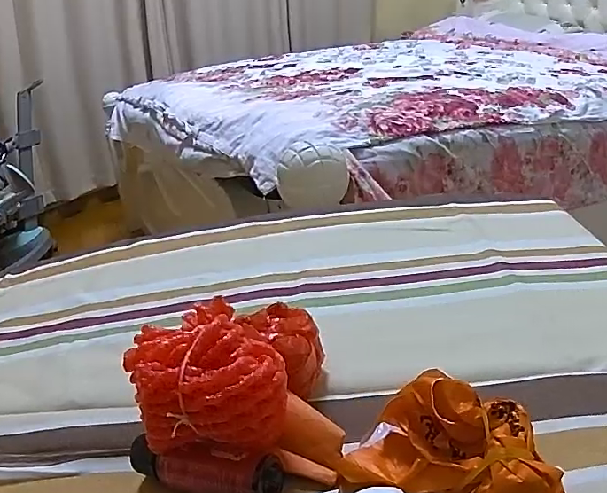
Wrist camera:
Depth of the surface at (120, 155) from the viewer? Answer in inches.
About 84.2 in.
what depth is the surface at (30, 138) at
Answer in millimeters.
About 2197 mm.
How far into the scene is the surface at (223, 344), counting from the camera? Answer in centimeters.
About 20.6 cm.
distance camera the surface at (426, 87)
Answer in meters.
About 1.033 m.
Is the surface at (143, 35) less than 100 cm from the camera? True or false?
False.
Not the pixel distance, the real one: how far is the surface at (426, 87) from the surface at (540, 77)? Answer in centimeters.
About 35.5 cm.
